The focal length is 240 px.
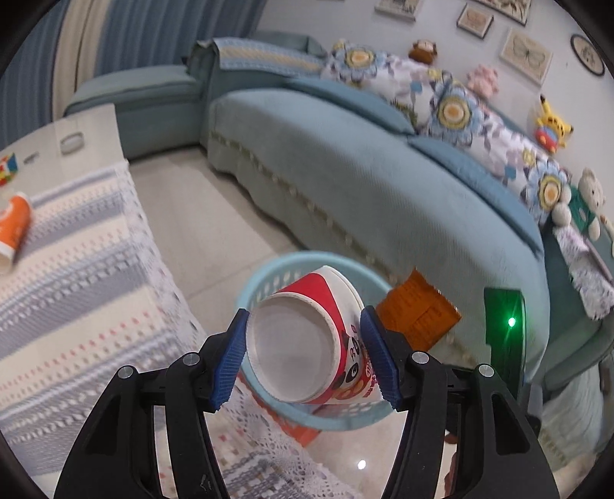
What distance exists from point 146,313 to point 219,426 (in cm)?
11.3

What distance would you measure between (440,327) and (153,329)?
0.816ft

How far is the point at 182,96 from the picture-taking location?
833 mm

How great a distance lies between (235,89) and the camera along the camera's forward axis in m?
0.839

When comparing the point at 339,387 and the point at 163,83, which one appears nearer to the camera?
the point at 339,387

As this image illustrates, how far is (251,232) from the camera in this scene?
0.847 m

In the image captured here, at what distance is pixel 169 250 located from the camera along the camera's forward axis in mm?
680

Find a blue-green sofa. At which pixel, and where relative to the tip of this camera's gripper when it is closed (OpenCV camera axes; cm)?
(383, 184), offset (18.5, -20.3, 40.3)

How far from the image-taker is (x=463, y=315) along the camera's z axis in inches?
19.51

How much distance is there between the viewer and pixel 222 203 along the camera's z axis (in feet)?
2.972

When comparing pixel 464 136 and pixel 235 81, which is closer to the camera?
pixel 464 136

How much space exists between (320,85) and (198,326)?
3.667ft

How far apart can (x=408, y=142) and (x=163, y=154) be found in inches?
47.47

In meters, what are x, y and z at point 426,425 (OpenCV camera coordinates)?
(0.031, 0.045, 0.044)

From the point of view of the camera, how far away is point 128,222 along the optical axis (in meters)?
0.224

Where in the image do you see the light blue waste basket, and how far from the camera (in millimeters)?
[265,272], 325 millimeters

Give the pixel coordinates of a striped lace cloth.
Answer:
(77, 268)

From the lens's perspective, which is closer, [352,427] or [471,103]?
[352,427]

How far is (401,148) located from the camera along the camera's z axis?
27.11 inches

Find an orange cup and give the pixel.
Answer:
[14,227]

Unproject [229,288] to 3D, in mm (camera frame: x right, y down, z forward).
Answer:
(-230, 100, 669)
